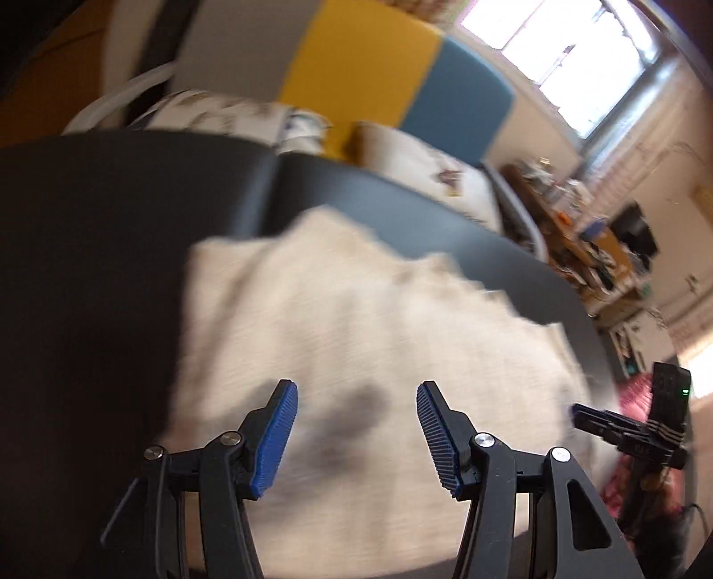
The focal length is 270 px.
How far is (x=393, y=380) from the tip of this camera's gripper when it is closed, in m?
0.05

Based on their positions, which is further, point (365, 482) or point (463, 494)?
point (365, 482)

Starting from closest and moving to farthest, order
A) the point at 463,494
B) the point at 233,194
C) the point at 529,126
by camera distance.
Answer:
the point at 463,494 < the point at 233,194 < the point at 529,126

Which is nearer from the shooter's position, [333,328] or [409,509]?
[409,509]

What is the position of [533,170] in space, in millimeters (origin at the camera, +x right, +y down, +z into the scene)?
(880, -695, 1007)

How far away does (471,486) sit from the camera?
0.203 ft

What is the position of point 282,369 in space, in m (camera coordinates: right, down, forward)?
(-0.041, 0.033, 0.147)

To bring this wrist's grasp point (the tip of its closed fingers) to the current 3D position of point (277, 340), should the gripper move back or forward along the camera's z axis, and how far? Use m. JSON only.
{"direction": "forward", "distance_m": 0.024}

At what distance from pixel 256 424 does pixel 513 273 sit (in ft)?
1.43

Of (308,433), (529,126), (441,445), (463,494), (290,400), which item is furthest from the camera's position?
(529,126)

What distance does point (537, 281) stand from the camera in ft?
1.43

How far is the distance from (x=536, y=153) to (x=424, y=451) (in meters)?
1.61

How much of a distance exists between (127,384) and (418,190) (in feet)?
2.36

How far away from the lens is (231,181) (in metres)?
0.24

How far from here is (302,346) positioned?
160 mm

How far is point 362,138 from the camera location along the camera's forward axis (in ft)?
2.23

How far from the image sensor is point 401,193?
1.170 feet

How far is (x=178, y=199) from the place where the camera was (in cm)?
19.9

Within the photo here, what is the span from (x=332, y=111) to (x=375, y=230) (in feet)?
2.12

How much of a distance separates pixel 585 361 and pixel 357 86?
3.020ft

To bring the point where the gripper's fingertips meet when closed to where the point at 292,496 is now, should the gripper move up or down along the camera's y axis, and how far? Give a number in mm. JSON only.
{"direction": "down", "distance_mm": 59}

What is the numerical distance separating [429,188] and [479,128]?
42.2cm

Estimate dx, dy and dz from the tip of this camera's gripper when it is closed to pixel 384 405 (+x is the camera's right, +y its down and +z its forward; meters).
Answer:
(0.018, 0.023, 0.028)

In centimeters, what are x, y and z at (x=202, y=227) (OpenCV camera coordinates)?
(-12.9, -7.0, 19.6)

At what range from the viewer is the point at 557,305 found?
1.429ft

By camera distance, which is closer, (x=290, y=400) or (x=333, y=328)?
(x=290, y=400)

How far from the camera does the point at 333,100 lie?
2.087 feet
